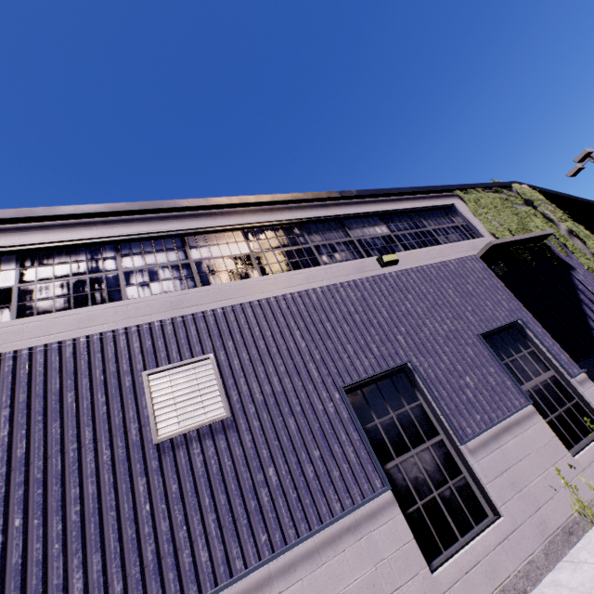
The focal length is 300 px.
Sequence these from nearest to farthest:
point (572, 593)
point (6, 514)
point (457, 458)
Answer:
point (6, 514)
point (572, 593)
point (457, 458)

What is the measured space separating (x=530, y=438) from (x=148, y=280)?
286 inches

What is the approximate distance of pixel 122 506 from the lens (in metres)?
3.39

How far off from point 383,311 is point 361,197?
12.3ft

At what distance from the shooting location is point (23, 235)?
5066 mm

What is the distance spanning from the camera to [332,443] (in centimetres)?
434

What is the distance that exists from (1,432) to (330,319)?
478 centimetres

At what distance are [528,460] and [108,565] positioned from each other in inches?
240

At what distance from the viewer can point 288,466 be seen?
13.2 feet

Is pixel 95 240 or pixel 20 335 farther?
pixel 95 240

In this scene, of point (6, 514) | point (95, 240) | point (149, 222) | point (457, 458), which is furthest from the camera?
point (149, 222)

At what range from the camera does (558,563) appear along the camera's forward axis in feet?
13.6

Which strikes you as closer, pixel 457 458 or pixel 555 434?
pixel 457 458

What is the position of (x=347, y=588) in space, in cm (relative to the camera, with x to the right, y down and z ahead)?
(59, 339, 345)

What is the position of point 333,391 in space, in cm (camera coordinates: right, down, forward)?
(59, 152, 480)

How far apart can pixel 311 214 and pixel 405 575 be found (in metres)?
6.63

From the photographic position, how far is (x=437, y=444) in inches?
192

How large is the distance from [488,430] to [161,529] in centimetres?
512

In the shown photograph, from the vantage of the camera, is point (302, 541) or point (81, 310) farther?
point (81, 310)

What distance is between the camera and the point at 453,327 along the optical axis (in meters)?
6.28

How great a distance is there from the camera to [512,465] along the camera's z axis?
482cm

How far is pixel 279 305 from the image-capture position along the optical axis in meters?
5.51

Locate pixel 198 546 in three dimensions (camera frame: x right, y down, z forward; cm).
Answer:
(-111, 281, 335)
